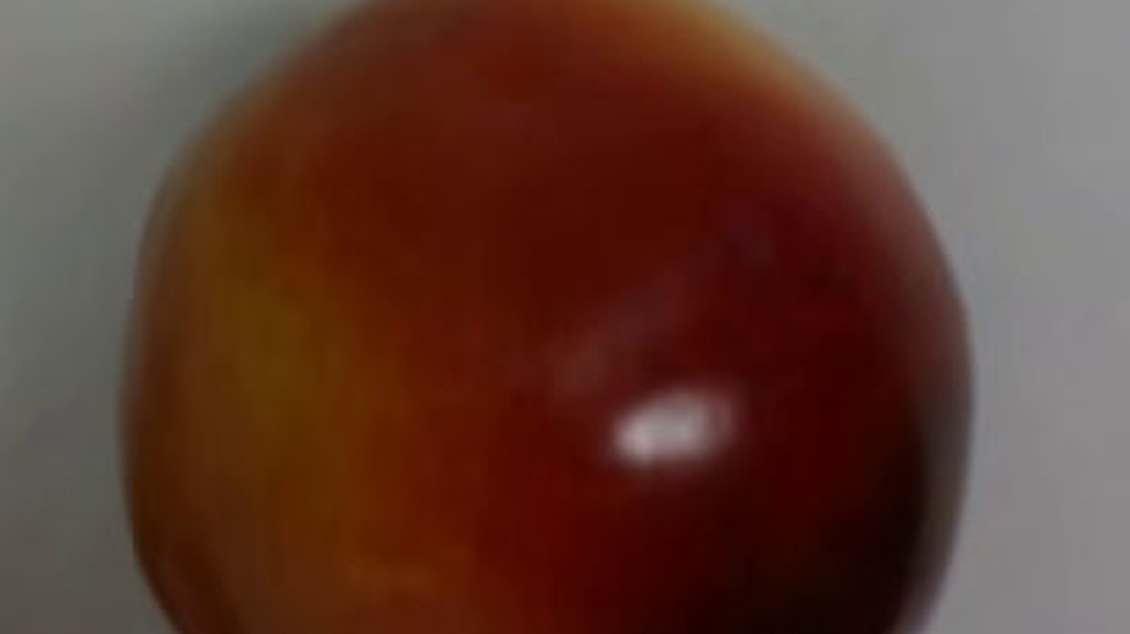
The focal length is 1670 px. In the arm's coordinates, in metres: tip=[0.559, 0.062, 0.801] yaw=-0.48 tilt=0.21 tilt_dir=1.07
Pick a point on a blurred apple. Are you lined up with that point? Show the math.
Blurred apple: at (544, 358)
Going straight down, the gripper lands at: (548, 496)
Gap right in the image ~ -0.001 m
Gap up in the image ~ 0.015 m
Image right, in the arm's axes = (cos(yaw), sin(yaw)) = (cos(-0.48), sin(-0.48)) = (0.887, -0.462)
Image up, in the arm's axes = (-sin(yaw), cos(yaw)) = (0.462, 0.887)
Move = gap right * image right + gap up * image up = -0.001 * (0.887, -0.462) + 0.015 * (0.462, 0.887) = (0.006, 0.014) m
Target = tip + move = (0.559, 0.062) + (0.006, 0.014) = (0.565, 0.076) m
Length of the move = sqrt(0.006**2 + 0.014**2) = 0.015 m
Lined up (within 0.02 m)? 0.015 < 0.02, so yes
